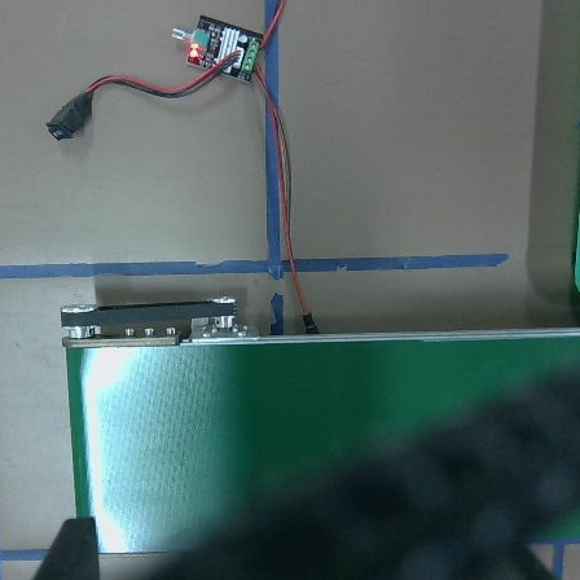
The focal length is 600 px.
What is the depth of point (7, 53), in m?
0.454
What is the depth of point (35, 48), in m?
0.454
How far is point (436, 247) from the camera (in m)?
0.477
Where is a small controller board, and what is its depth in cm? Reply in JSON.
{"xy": [215, 38], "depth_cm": 44.6}
